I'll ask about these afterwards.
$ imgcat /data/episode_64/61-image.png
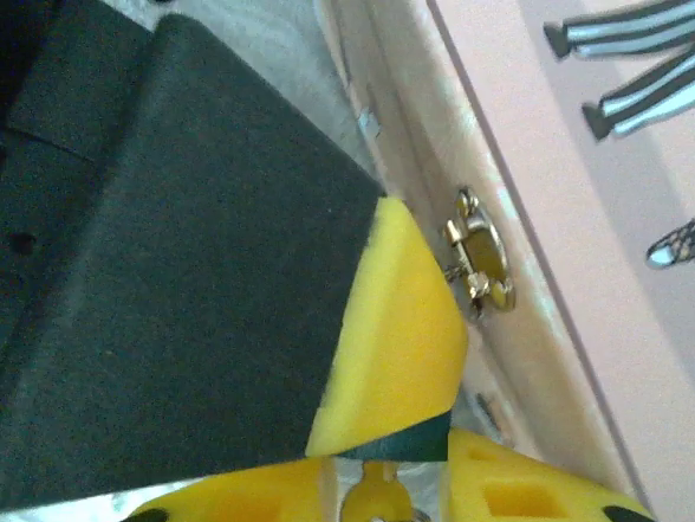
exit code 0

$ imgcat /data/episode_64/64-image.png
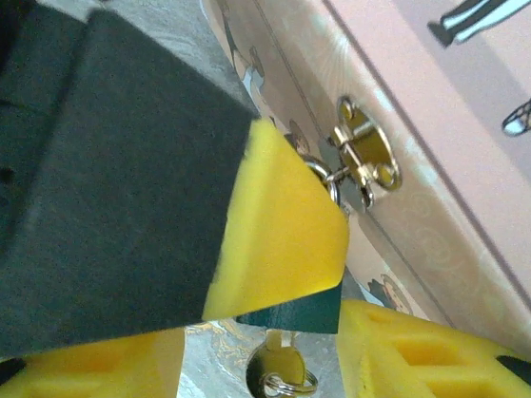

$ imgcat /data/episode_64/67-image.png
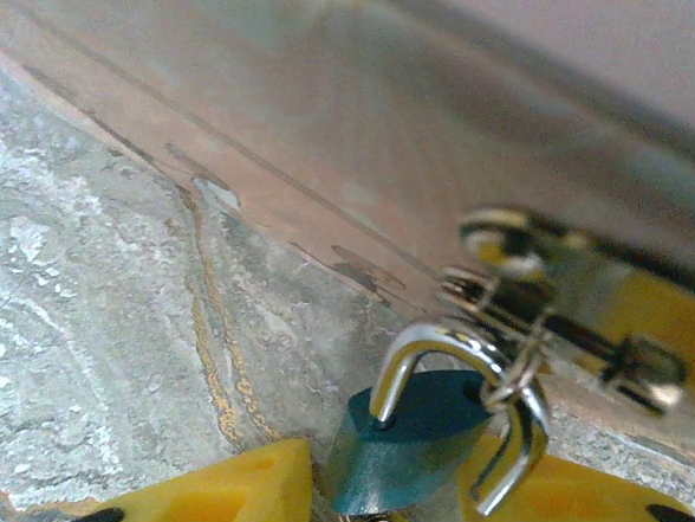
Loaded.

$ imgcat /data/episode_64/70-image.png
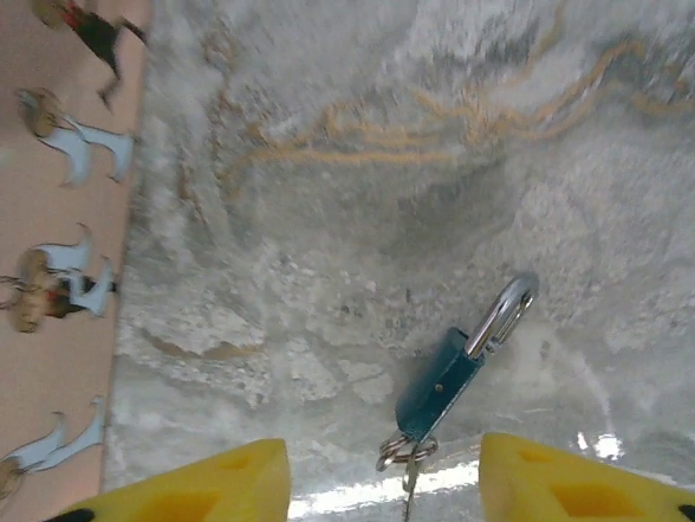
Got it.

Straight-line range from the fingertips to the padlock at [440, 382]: 0.031 m.
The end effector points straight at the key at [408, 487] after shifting 0.008 m right and 0.042 m down.
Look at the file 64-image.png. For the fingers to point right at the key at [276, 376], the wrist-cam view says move down.
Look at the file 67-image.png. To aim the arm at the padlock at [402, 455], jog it 0.002 m right and 0.019 m up.
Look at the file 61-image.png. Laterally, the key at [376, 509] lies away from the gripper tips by 0.002 m left.
